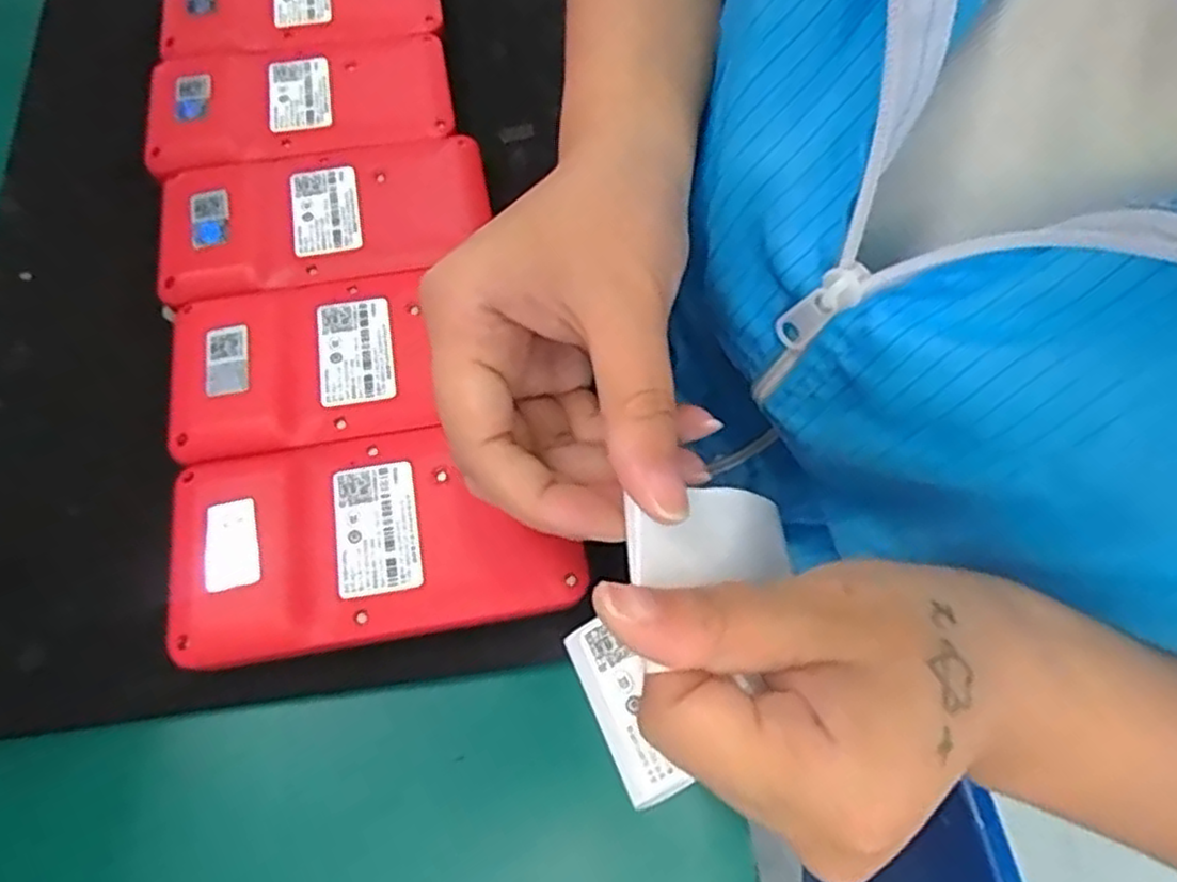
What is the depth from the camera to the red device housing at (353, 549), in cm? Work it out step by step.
Opposite edges: (167, 621), (584, 549)
Actual size parallel to the image plane ≈ 12.8 cm
Size in the image = √((584 − 167)² + (621 − 549)²) = 423 px
Focal length ≈ 780 px
Depth = focal length × actual size / size in the image = 780 × 12.8 / 423 = 23.6 cm
